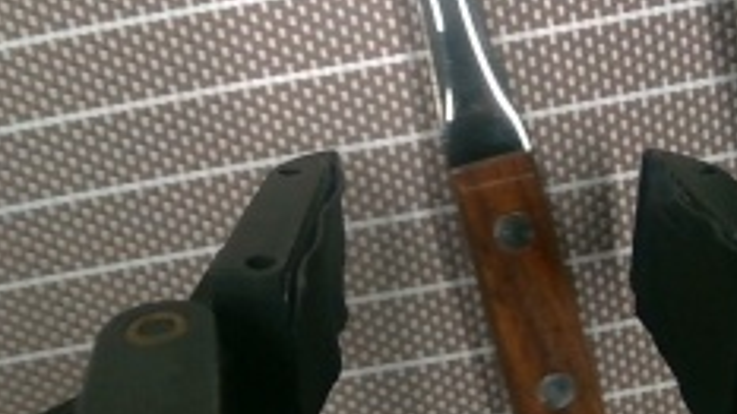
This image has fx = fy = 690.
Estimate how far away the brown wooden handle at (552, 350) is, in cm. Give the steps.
Real size ~ 1.3 cm
Endpoints: (500, 365), (583, 342)
Apparent size = sqrt((583 - 500)**2 + (365 - 342)**2) = 86 px
Depth = focal length * real size / apparent size = 690 * 1.3 / 86 = 10.4 cm
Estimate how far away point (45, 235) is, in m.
0.112
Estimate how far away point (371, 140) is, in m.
0.111
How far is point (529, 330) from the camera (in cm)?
9.8
